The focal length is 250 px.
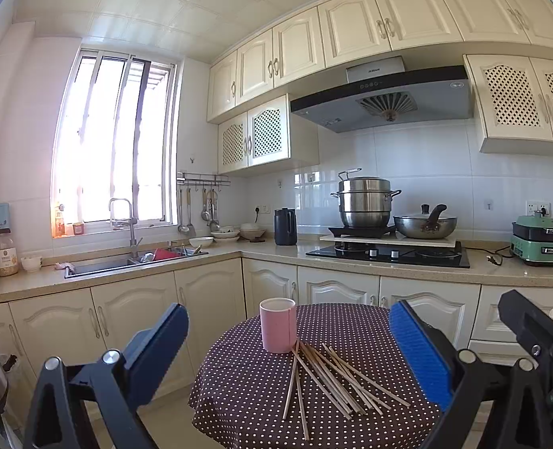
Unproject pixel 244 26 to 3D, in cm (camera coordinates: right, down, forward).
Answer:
(-24.1, -140.3, 132.0)

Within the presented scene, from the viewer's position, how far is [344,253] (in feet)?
3.654

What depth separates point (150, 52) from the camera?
1394 millimetres

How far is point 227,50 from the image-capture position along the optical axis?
5.207 ft

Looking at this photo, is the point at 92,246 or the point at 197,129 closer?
the point at 92,246

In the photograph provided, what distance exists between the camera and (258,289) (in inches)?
51.90

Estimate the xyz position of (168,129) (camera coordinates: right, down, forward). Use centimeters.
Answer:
(-82.1, -72.5, 163.9)

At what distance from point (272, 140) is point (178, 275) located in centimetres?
98.2

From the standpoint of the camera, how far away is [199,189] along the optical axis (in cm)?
179.3

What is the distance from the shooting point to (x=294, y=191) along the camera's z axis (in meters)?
1.828

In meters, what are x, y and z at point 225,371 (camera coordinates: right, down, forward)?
(-0.103, 0.288, 0.416)

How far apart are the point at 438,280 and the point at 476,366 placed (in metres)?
0.828

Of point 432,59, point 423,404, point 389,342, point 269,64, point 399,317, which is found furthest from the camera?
point 269,64

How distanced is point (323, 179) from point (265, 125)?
53.6 cm

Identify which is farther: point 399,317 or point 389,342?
point 389,342

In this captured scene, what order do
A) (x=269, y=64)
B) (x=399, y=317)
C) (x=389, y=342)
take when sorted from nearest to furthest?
(x=399, y=317)
(x=389, y=342)
(x=269, y=64)

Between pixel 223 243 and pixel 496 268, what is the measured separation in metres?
1.595

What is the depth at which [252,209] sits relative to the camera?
2134 mm

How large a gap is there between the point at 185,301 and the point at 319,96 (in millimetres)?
1174

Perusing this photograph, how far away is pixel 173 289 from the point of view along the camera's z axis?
1.058 m

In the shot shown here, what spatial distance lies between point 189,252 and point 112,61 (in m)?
1.578

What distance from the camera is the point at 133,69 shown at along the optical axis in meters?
1.368

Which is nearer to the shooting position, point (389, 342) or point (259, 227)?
point (389, 342)
